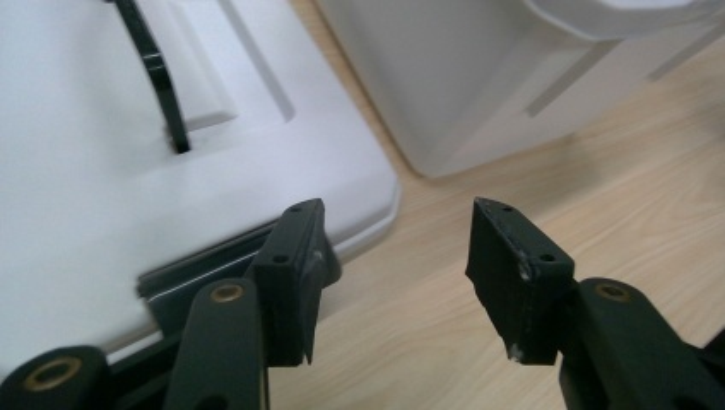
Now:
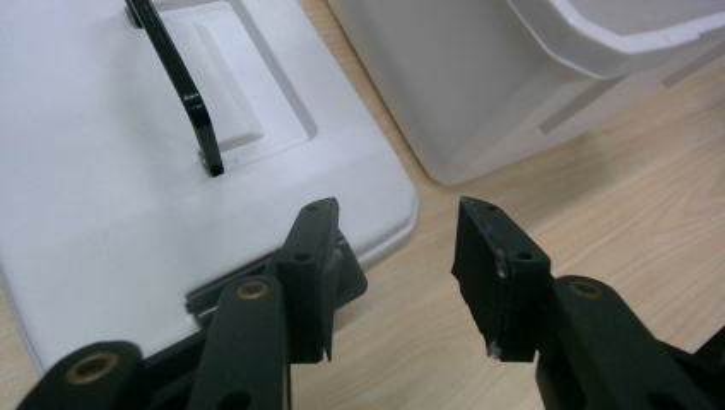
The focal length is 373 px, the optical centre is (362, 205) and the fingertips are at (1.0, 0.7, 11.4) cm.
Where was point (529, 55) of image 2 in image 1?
[516, 19]
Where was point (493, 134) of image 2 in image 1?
[478, 115]
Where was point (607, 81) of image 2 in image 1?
[602, 45]
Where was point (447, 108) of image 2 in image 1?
[430, 92]
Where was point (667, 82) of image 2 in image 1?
[654, 76]
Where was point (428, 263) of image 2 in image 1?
[411, 258]
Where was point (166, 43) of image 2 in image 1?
[131, 8]
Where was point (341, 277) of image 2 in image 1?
[320, 279]
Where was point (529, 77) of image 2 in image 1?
[516, 43]
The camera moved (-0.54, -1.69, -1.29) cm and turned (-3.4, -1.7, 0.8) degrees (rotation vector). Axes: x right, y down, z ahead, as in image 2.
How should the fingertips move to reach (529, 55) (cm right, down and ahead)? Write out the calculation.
Same point in image 1: (516, 19)
Lens distortion: small
Corrected for the turn = (516, 19) rotated by (3.4, 1.7, -0.8) degrees = (532, -15)
Disparity in y = -15 − 55 = -70 px
Pixels from centre = -15 − 205 = -220 px
Depth = (focal length × move down − pixels from centre × move ahead) / disparity = (373 × (-1.69) − (-220) × (-1.29)) / (-70) = (-630.37 − 283.8) / (-70) = -914.17 / (-70) = 13.1 cm
Right of the camera = (x − centre x) × depth / focal length = (529 − 362) × 13.1 / 373 = 5.9 cm
Down from the camera = (y − centre y) × depth / focal length = (55 − 205) × 13.1 / 373 = -5.3 cm
Offset = (right, down, depth) − fingertips = (5.9, -5.3, 13.1) − (1.0, 0.7, 11.4) = (4.9, -6.0, 1.7) cm
Would the fingertips close on that exact spot? no
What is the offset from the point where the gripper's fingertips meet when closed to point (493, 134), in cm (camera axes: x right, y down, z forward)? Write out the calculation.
Same point in image 1: (478, 115)
Lens distortion: small
Corrected for the turn = (478, 115) rotated by (3.4, 1.7, -0.8) degrees = (491, 88)
Disparity in y = 88 − 134 = -46 px
Pixels from centre = 88 − 205 = -117 px
Depth = (focal length × move down − pixels from centre × move ahead) / disparity = (373 × (-1.69) − (-117) × (-1.29)) / (-46) = (-630.37 − 150.93) / (-46) = -781.3 / (-46) = 17.0 cm
Right of the camera = (x − centre x) × depth / focal length = (493 − 362) × 17.0 / 373 = 6.0 cm
Down from the camera = (y − centre y) × depth / focal length = (134 − 205) × 17.0 / 373 = -3.2 cm
Offset = (right, down, depth) − fingertips = (6.0, -3.2, 17.0) − (1.0, 0.7, 11.4) = (5.0, -3.9, 5.6) cm
Would the fingertips close on that exact spot? no
